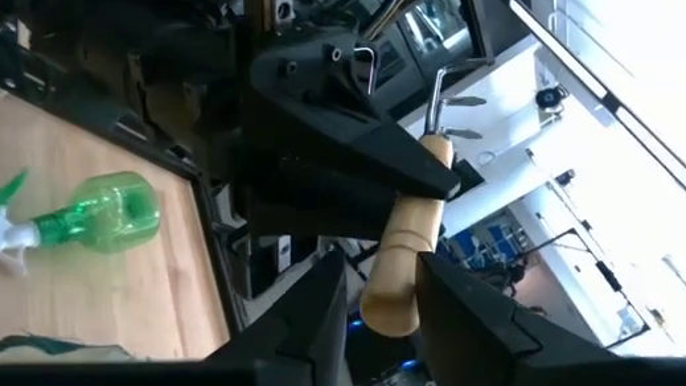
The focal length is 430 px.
Prompt: For this photo, is the surface at 649,234 or the green spray bottle at pixel 89,214 closer to the camera?
Response: green spray bottle at pixel 89,214

Prompt: For this photo, is the surface at 152,228 or the surface at 324,42 closer to the camera?
Response: surface at 324,42

Prompt: For this photo, is the surface at 497,35 or the surface at 292,107 closer to the camera?
Response: surface at 292,107

Prompt: For this photo, is the surface at 495,12 or the surface at 477,349 closer to the camera?
Response: surface at 477,349

